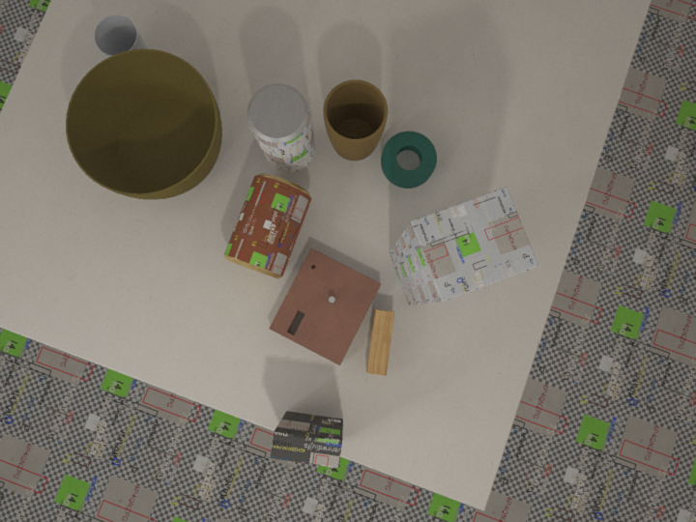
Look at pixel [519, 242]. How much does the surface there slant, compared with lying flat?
0°.
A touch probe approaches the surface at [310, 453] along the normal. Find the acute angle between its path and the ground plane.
90°.
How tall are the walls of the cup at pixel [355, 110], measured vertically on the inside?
9.1 centimeters.
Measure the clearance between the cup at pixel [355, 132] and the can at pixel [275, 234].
6.4 centimeters.
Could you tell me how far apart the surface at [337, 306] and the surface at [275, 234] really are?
11.9 centimeters.
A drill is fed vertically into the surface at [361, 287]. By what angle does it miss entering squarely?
0°.
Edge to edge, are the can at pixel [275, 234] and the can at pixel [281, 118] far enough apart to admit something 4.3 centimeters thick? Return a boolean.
False
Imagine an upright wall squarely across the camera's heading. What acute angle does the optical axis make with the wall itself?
6°.
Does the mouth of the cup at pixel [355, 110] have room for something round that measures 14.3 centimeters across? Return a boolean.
False
